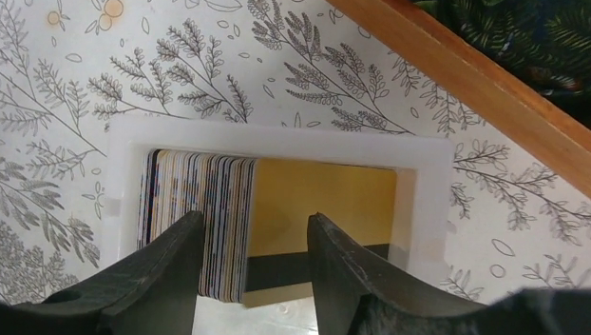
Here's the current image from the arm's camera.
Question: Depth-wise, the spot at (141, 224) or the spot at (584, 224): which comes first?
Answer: the spot at (141, 224)

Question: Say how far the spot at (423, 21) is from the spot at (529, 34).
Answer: 3.5 centimeters

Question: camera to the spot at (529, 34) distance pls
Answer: 14.9 centimeters

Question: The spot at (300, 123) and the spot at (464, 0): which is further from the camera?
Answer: the spot at (300, 123)

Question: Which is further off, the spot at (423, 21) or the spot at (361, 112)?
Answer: the spot at (361, 112)

